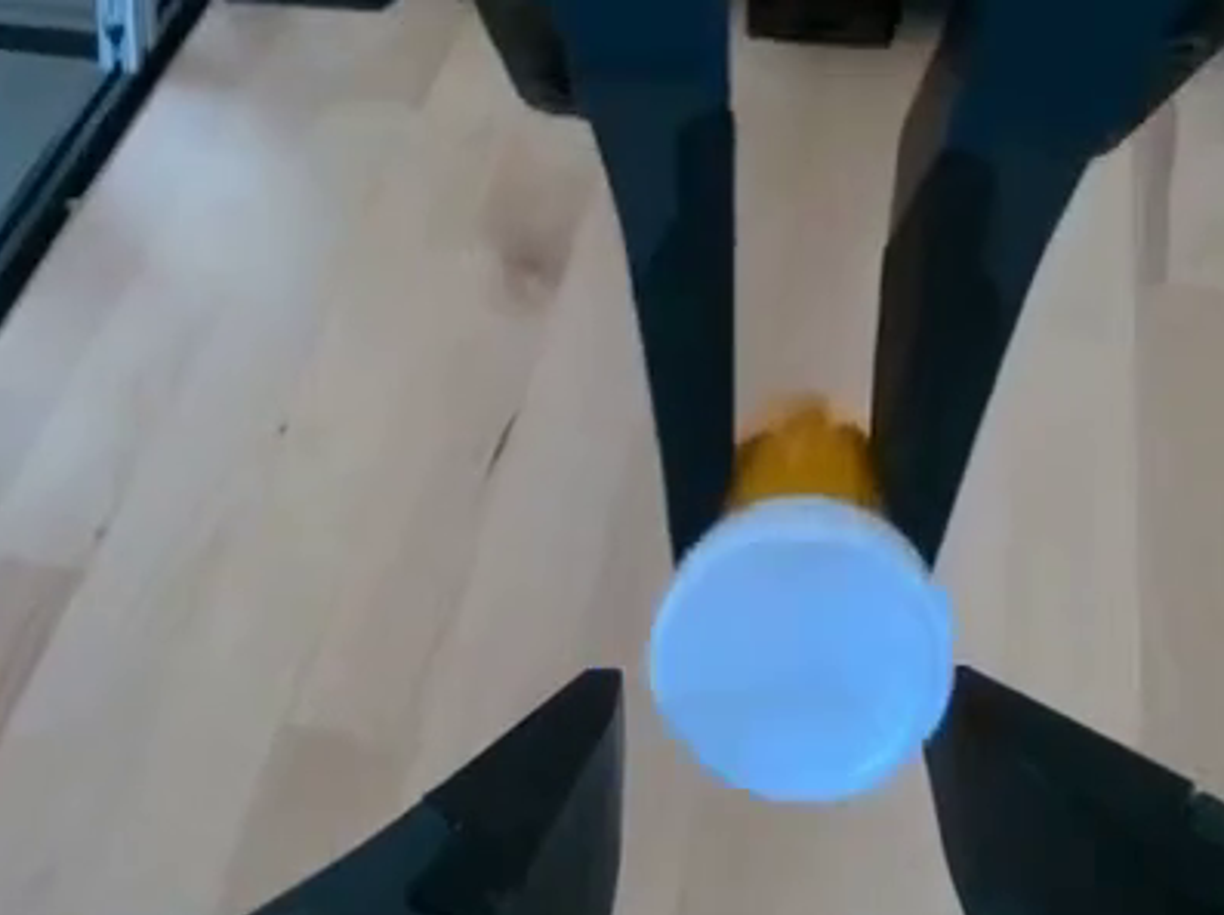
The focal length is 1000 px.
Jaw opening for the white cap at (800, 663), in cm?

2.5 centimeters

